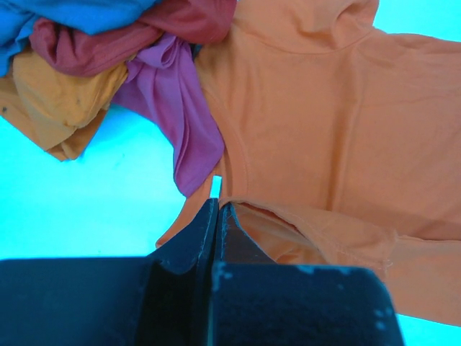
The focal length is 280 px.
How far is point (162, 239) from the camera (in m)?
0.324
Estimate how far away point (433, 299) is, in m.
0.312
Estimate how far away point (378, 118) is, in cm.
33.2
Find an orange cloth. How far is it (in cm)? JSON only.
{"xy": [58, 108], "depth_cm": 26.5}
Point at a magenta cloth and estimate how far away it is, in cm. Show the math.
Position in the image: (160, 89)
Edge pixels: (136, 55), (217, 161)
Apparent size = sqrt((217 - 136)^2 + (161 - 55)^2) = 133 px
Real size ≈ 13.1 cm
Depth = focal length * real size / apparent size = 280 * 13.1 / 133 = 27.6 cm
